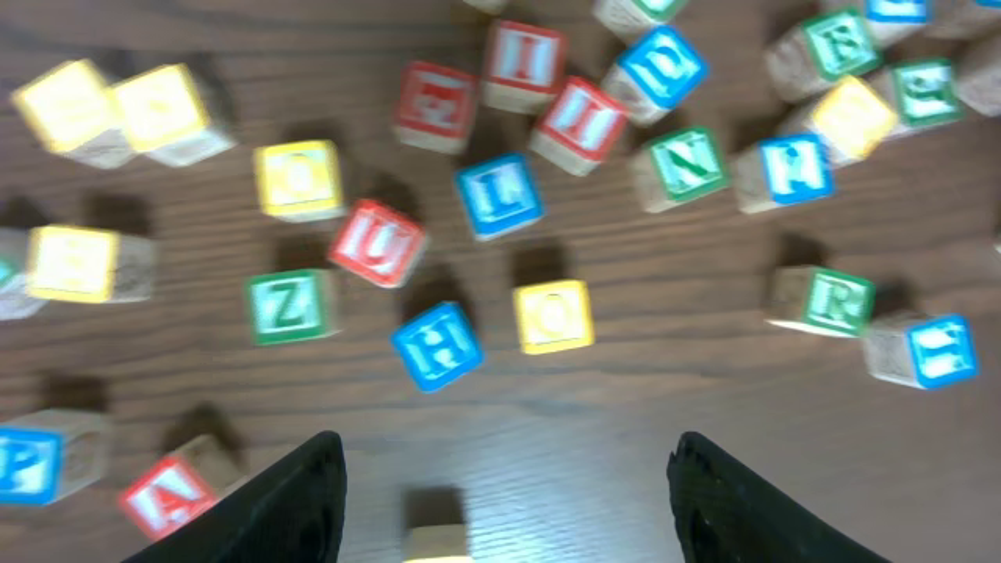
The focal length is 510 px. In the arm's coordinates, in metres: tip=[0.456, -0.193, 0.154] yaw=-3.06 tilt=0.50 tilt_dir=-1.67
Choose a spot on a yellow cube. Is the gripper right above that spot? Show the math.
Yellow cube: at (551, 304)
Spot straight below the gripper: (472, 369)
Error right in the image ~ 0.034 m
Error up in the image ~ 0.028 m
Image right, in the arm's axes = (cos(yaw), sin(yaw)) = (cos(-3.06), sin(-3.06)) = (-0.997, -0.082)
Image up, in the arm's axes = (-sin(yaw), cos(yaw)) = (0.082, -0.997)
Move = error right * image right + error up * image up = 0.034 * (-0.997, -0.082) + 0.028 * (0.082, -0.997) = (-0.032, -0.031) m
New position = tip + move = (0.456, -0.193) + (-0.032, -0.031) = (0.424, -0.224) m
Distance to move = sqrt((-0.032)**2 + (-0.031)**2) = 0.045 m
Lined up (within 0.02 m)? 0.045 >= 0.02, so no
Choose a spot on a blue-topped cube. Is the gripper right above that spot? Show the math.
Blue-topped cube: at (498, 190)
Spot straight below the gripper: (472, 369)
Error right in the image ~ 0.010 m
Error up in the image ~ 0.078 m
Image right, in the arm's axes = (cos(yaw), sin(yaw)) = (cos(-3.06), sin(-3.06)) = (-0.997, -0.082)
Image up, in the arm's axes = (-sin(yaw), cos(yaw)) = (0.082, -0.997)
Move = error right * image right + error up * image up = 0.010 * (-0.997, -0.082) + 0.078 * (0.082, -0.997) = (-0.004, -0.079) m
New position = tip + move = (0.456, -0.193) + (-0.004, -0.079) = (0.452, -0.272) m
Distance to move = sqrt((-0.004)**2 + (-0.079)**2) = 0.079 m
Lined up (within 0.02 m)? 0.079 >= 0.02, so no
